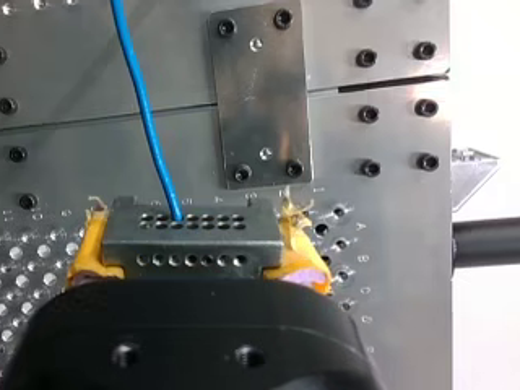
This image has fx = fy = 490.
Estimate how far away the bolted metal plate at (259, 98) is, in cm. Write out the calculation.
Actual size: about 5.4 cm
Edges: (215, 98), (306, 91)
Size in the image = sqrt((306 - 215)^2 + (98 - 91)^2) = 91 px
Depth = focal length * actual size / size in the image = 490 * 5.4 / 91 = 29.1 cm
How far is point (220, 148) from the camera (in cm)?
30.5
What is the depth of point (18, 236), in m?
0.33
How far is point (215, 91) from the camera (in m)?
0.30
